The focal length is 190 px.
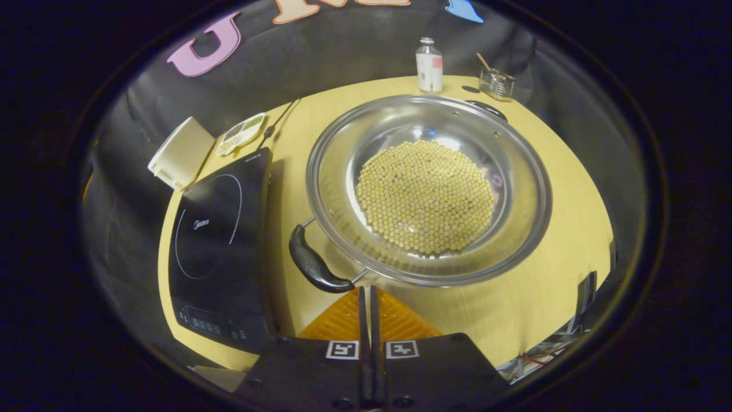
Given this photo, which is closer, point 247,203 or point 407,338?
point 407,338

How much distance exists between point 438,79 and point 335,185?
0.397 m

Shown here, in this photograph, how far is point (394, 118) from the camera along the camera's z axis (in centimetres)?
26.6

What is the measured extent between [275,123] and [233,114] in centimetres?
23.7

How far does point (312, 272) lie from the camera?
0.505 feet

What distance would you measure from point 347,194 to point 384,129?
0.136 metres

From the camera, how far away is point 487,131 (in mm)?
217

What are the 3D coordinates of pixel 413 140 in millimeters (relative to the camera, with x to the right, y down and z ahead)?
(77, -119, 279)

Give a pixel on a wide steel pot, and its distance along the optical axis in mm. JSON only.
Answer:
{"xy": [340, 143], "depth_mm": 247}

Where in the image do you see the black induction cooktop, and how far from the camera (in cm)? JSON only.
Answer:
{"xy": [217, 231], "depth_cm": 20.8}

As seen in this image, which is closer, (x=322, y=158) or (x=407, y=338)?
(x=407, y=338)

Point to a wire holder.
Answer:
(496, 82)

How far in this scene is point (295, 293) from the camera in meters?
0.208

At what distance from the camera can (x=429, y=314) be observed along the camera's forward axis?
0.550ft

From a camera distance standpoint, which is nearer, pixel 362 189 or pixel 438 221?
pixel 438 221

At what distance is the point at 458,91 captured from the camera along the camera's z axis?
381 millimetres

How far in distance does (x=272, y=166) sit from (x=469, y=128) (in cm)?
36.7

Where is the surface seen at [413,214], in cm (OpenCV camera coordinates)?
(5.9, 1.2, 22.7)

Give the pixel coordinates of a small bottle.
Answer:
(428,67)

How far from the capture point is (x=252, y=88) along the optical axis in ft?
1.248

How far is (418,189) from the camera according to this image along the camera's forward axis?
9.51 inches
